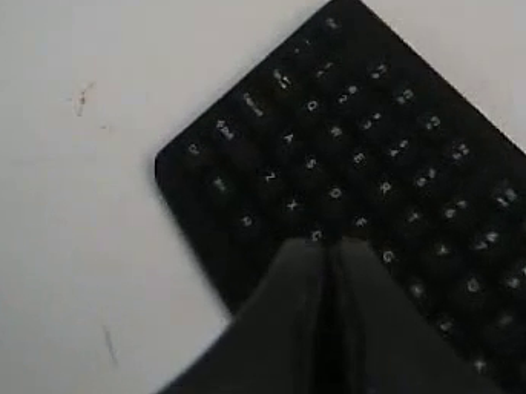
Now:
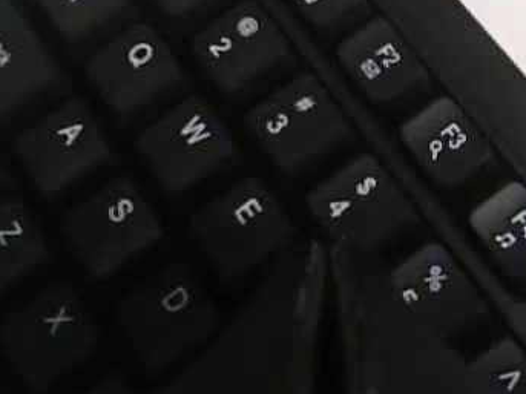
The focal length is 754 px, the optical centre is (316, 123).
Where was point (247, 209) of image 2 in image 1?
[358, 157]
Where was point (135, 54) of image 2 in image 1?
[310, 105]
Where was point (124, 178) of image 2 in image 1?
[310, 152]
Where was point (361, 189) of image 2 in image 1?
[401, 145]
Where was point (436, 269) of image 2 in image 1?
[431, 169]
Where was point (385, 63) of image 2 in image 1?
[407, 97]
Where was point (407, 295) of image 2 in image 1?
[420, 180]
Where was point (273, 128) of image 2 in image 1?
[366, 126]
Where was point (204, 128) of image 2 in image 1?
[339, 129]
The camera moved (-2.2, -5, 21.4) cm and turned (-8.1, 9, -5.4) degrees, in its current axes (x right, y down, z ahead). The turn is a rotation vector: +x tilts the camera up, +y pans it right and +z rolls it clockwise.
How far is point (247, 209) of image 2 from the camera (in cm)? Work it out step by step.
Match in image 1: (358, 157)
Lens distortion: small
With the camera's turn undone = (358, 157) rotated by (8.1, -9, 5.4) degrees = (241, 48)
Parallax in y = 48 - 209 = -161 px
Pixels from centre = 48 - 123 = -75 px
Depth = (focal length × move down - pixels from centre × move ahead) / parallax = (754 × (-5) - (-75) × 21.4) / (-161) = (-3770 - (-1605)) / (-161) = -2165 / (-161) = 13.4 cm
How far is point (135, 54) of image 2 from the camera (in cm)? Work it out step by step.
Match in image 1: (310, 105)
Lens distortion: small
With the camera's turn undone = (310, 105) rotated by (8.1, -9, 5.4) degrees = (196, -10)
Parallax in y = -10 - 54 = -64 px
Pixels from centre = -10 - 123 = -133 px
Depth = (focal length × move down - pixels from centre × move ahead) / parallax = (754 × (-5) - (-133) × 21.4) / (-64) = (-3770 - (-2846.2)) / (-64) = -923.8 / (-64) = 14.4 cm
